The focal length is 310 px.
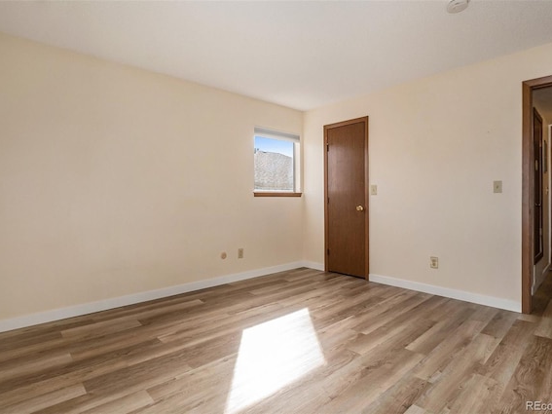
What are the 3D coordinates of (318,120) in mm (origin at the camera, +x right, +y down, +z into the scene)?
(634, -1284, 4587)

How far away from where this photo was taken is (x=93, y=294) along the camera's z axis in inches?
115

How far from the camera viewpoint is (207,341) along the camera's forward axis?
2309 millimetres

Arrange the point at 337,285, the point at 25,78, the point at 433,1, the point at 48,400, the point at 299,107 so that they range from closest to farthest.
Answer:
the point at 48,400, the point at 433,1, the point at 25,78, the point at 337,285, the point at 299,107

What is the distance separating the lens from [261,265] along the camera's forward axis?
14.1 feet

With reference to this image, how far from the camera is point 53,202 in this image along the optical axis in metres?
2.69

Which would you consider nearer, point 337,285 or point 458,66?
point 458,66

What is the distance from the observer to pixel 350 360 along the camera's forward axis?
6.57 ft

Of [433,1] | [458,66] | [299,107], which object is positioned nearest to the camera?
[433,1]

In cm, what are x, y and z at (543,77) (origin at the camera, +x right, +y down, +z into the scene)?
(235, -114, 271)

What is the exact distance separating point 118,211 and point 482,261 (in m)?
3.63

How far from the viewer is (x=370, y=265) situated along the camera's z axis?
3.97m

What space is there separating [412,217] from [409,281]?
29.1 inches

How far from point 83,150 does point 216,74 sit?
152 cm

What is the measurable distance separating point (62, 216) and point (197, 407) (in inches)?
82.8

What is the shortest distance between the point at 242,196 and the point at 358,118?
1828 millimetres

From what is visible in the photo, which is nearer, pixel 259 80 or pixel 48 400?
pixel 48 400

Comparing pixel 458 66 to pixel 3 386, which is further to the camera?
pixel 458 66

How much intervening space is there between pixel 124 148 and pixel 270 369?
244 cm

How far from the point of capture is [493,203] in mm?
2988

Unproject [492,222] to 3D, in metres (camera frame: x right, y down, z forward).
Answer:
(2.10, 0.15, 3.00)

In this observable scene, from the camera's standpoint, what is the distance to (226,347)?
2.22m

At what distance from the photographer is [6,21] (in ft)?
7.61
